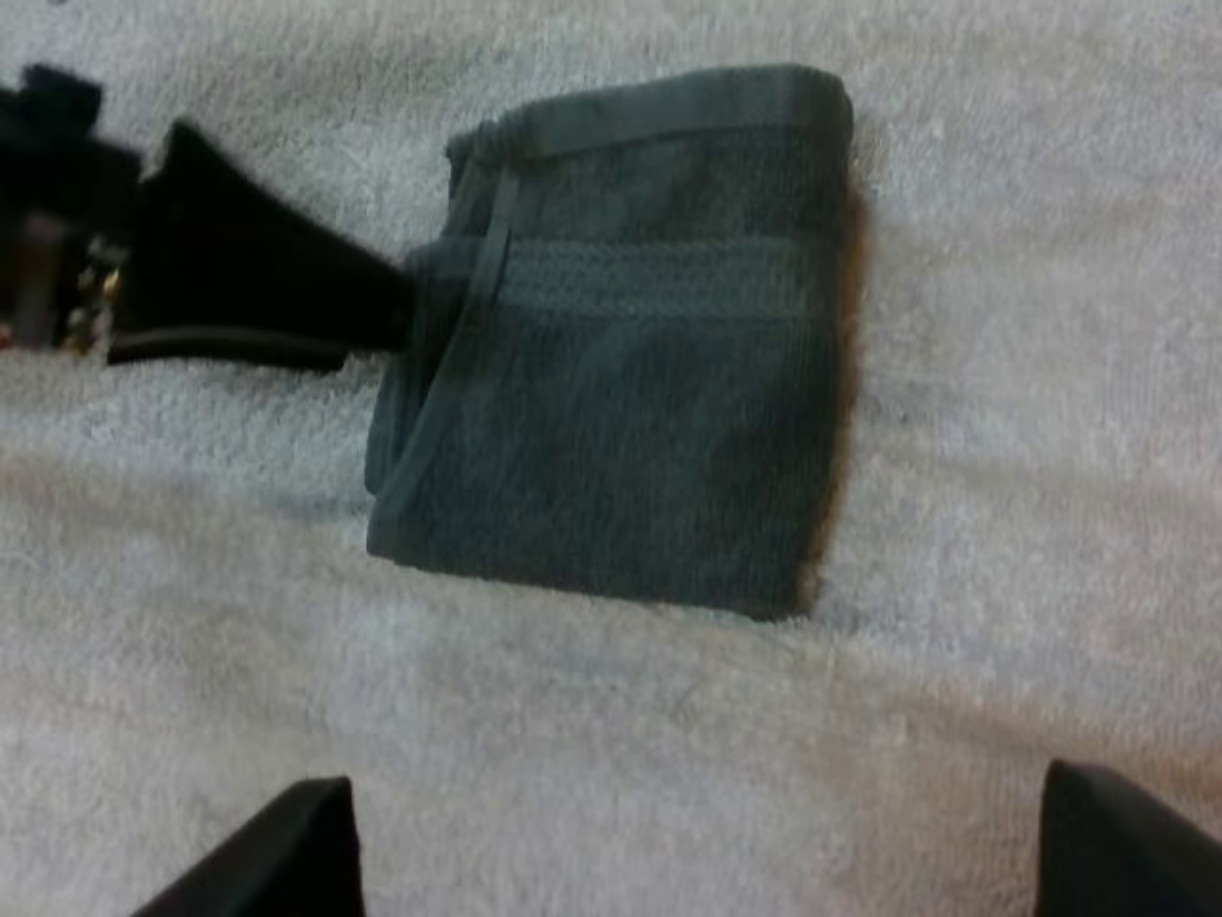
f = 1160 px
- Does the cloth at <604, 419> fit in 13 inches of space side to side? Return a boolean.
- True
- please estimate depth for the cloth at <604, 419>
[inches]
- 14.2 inches or so.
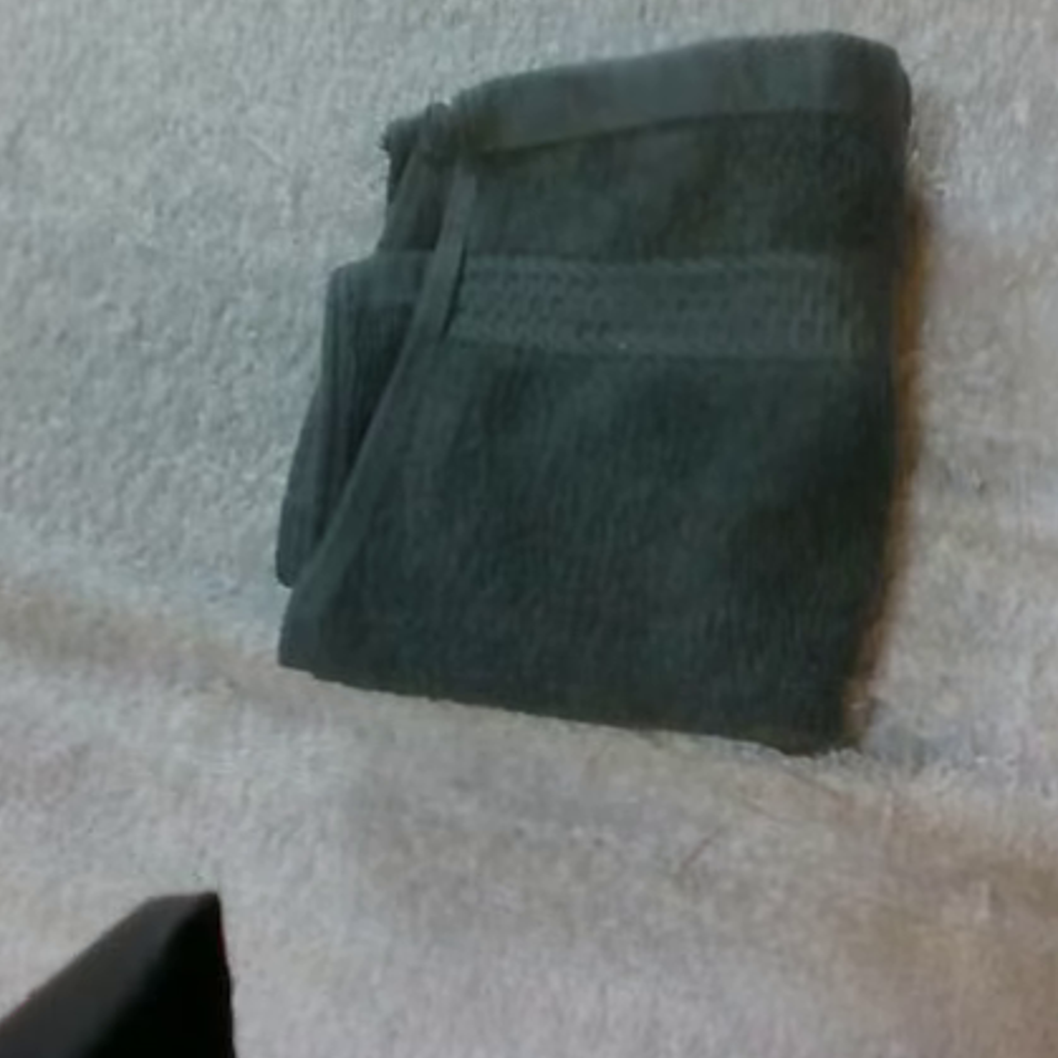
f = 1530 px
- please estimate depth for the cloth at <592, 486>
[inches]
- 14.3 inches or so.
